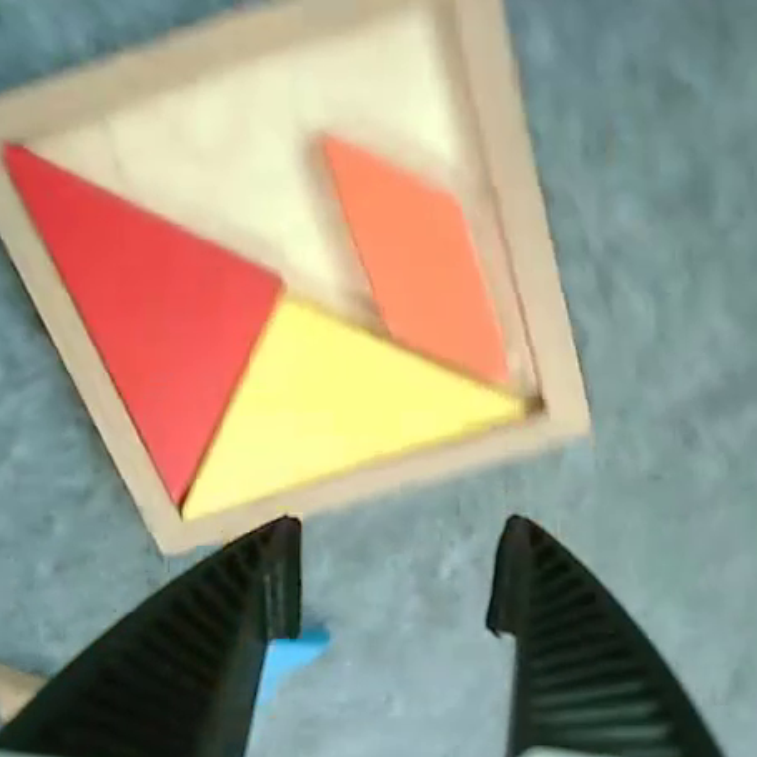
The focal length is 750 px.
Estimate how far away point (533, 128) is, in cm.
17.4
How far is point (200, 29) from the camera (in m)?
0.158
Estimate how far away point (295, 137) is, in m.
0.172
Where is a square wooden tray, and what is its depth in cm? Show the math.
Position in the image: (508, 217)
Endpoints: (46, 330), (539, 188)
Size in pixels = sqrt((539 - 46)**2 + (330 - 188)**2) = 513 px
Physical size ~ 12.2 cm
Depth = focal length * physical size / size in pixels = 750 * 12.2 / 513 = 17.8 cm
